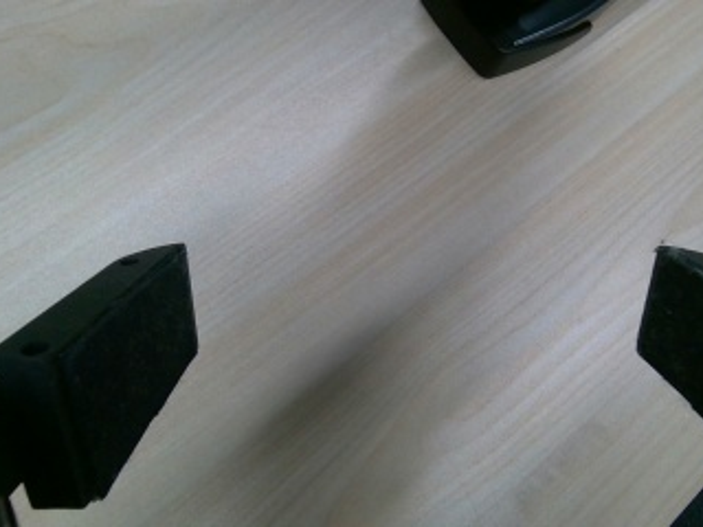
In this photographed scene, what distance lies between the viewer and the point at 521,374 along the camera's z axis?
0.15 metres

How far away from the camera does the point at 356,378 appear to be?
0.15 m

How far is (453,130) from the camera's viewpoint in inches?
6.65

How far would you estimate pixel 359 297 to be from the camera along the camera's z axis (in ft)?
0.51

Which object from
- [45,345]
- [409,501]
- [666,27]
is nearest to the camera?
[45,345]

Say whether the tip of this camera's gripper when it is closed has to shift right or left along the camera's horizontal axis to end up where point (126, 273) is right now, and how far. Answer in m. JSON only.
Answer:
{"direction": "left", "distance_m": 0.055}

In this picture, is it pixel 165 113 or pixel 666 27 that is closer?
pixel 165 113

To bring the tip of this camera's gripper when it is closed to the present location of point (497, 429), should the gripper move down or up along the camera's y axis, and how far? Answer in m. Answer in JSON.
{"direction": "down", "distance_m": 0.051}

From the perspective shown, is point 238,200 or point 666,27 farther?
point 666,27

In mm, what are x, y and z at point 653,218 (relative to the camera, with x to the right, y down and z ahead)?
(112, -17, 168)

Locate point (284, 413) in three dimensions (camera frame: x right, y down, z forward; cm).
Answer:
(-2.0, 4.5, 14.5)

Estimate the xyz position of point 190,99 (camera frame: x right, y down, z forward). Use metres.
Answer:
(-0.054, -0.055, 0.164)

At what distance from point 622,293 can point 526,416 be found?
0.185 feet

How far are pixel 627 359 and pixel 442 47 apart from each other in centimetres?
13.0

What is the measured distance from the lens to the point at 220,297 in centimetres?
15.1

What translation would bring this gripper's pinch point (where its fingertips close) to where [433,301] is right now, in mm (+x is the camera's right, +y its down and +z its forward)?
(10, 11, 45)

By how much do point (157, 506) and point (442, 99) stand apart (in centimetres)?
15.9

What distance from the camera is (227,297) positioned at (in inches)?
5.94

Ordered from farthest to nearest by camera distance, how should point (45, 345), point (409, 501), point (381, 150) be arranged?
point (381, 150), point (409, 501), point (45, 345)

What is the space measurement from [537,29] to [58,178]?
0.17 meters

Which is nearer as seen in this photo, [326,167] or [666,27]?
[326,167]

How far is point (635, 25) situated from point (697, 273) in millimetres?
158

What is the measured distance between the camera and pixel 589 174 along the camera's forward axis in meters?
0.17

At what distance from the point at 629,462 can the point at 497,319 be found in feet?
0.21

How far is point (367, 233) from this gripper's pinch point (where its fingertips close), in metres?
0.05

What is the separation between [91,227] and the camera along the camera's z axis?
15.3cm

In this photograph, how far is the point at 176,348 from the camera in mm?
89
